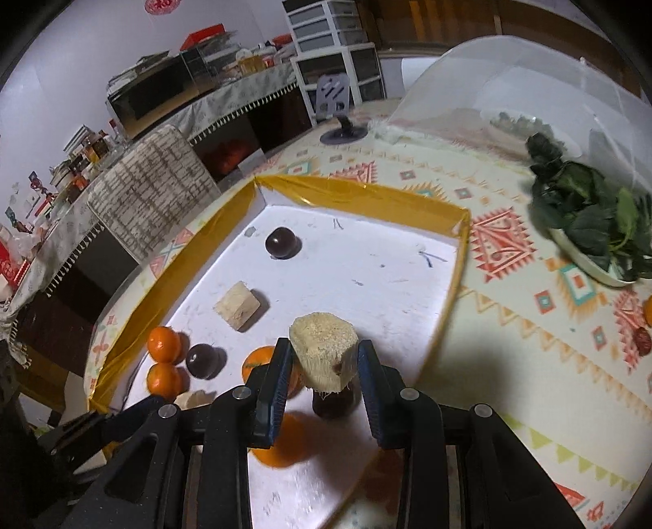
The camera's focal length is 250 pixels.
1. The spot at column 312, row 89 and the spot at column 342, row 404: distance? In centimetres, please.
Just about 155.1 centimetres.
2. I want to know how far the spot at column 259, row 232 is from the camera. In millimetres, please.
That's 264 millimetres.
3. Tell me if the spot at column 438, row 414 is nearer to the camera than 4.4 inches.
Yep
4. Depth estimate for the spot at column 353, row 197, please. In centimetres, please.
Approximately 21.9 centimetres.
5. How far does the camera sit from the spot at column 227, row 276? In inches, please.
It's 9.4 inches away.
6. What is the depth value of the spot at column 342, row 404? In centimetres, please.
Its depth is about 12.9 centimetres.
